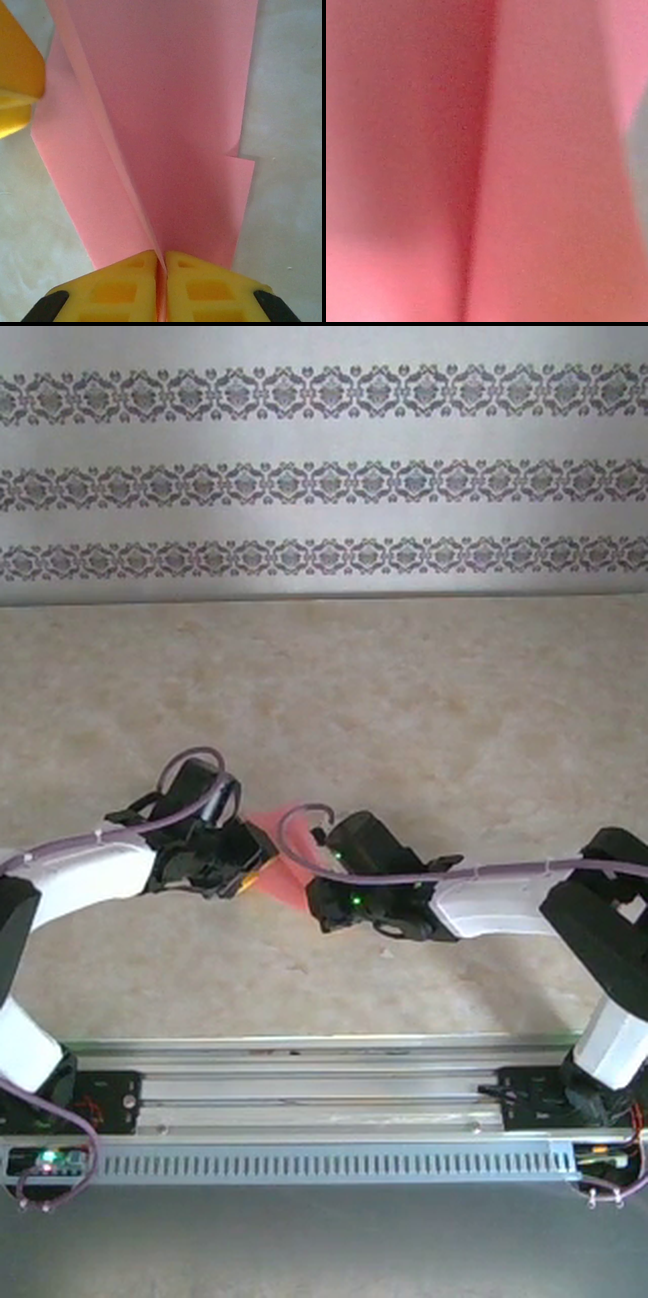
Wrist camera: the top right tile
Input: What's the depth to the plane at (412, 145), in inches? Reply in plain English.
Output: Maybe 4.0 in.
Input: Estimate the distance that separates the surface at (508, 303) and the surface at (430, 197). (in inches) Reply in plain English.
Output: About 2.1 in, straight-line.
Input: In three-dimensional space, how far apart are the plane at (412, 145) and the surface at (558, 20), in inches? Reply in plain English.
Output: Looks like 1.8 in.
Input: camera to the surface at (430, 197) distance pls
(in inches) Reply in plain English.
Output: About 4.4 in.
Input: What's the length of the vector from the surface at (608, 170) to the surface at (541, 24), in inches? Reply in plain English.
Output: Looks like 2.3 in.
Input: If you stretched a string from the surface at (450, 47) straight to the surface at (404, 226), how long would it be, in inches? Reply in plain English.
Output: roughly 1.6 in
